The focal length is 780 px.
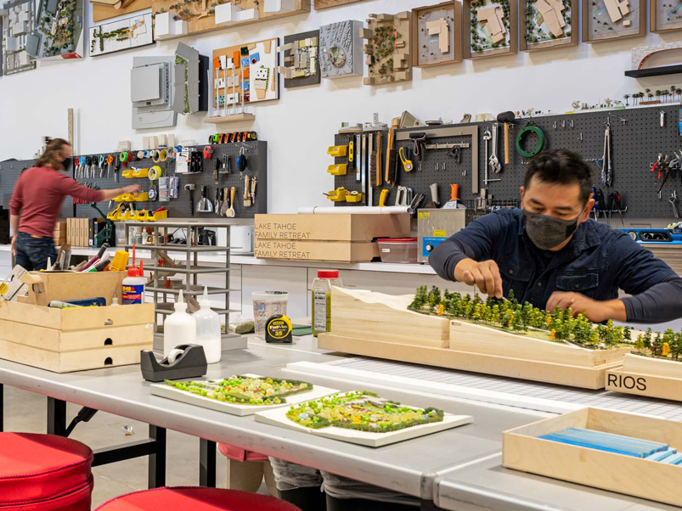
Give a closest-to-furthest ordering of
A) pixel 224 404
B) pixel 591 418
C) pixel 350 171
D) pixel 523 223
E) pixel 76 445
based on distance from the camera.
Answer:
1. pixel 591 418
2. pixel 224 404
3. pixel 76 445
4. pixel 523 223
5. pixel 350 171

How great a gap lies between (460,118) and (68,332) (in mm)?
3383

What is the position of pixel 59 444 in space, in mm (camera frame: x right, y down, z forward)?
(-677, 454, 1896)

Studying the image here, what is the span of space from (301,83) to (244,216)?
1.08m

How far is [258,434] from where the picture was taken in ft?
4.17

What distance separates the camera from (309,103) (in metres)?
5.54

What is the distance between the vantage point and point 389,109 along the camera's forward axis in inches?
200

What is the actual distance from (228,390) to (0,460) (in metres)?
0.61

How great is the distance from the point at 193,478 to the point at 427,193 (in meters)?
2.25

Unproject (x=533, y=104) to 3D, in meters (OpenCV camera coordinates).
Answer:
(1.10, -0.86, 4.41)

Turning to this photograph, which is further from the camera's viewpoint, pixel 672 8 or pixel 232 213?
pixel 232 213

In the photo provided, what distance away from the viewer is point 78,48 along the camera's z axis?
7.44 m

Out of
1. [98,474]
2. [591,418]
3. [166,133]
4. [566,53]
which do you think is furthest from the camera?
[166,133]

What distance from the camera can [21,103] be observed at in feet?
27.0

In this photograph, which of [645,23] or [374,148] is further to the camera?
[374,148]

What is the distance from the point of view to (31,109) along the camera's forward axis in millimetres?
8098

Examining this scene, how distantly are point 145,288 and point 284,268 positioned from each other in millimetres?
2786

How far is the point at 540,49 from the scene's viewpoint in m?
4.31

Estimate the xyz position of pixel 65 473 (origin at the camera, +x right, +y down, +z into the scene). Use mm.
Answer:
(-591, 468, 1695)

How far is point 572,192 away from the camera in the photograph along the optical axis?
7.37ft

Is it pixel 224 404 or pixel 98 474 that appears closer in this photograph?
pixel 224 404

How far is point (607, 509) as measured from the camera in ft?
3.01

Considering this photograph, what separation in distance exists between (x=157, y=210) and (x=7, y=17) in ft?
11.7
